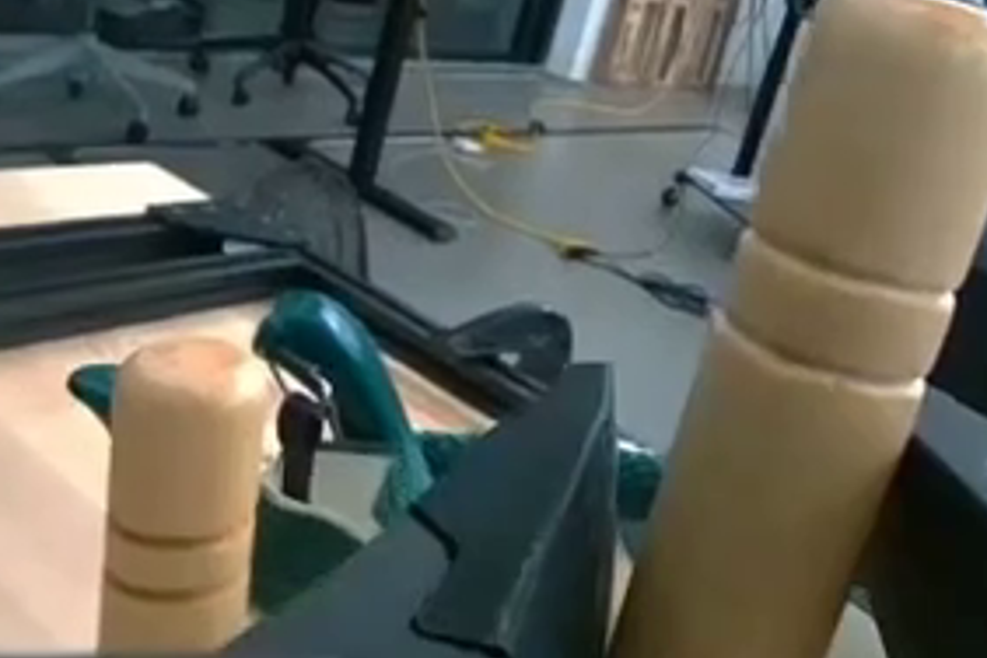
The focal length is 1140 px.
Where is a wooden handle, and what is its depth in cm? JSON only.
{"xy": [911, 89], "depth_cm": 7.9}
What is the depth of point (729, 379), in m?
0.087
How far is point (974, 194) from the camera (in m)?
0.082
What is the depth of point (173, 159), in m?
3.193
